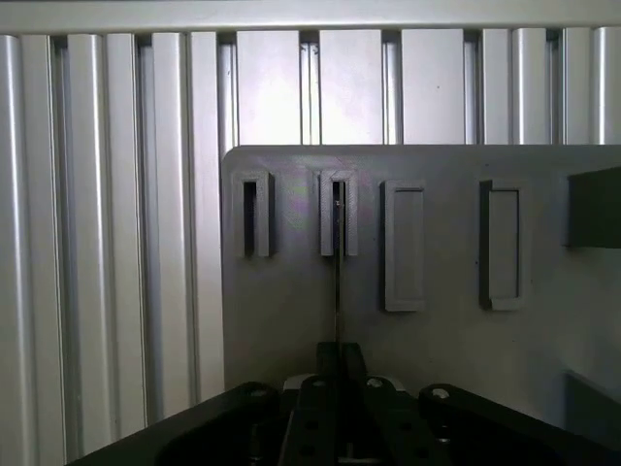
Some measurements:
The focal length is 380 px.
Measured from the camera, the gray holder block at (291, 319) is 17.6 centimeters away.
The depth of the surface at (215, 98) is 18.3 centimeters.
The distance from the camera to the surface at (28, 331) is 18.2 centimeters.
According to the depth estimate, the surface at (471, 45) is 18.8 centimeters from the camera.
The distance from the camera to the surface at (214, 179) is 18.3 centimeters.
